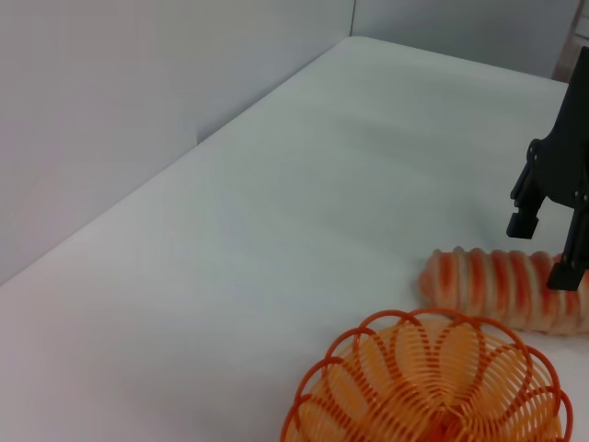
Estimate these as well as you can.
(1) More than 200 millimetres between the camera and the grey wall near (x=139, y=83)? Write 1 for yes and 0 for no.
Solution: 1
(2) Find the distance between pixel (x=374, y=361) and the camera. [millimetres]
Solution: 328 millimetres.
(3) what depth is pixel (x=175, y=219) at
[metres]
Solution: 0.473 metres.
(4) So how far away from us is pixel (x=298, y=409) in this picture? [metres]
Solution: 0.291 metres.
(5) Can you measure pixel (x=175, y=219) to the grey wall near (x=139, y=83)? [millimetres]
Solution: 114 millimetres.
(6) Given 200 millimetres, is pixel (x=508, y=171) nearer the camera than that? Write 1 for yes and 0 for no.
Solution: 0
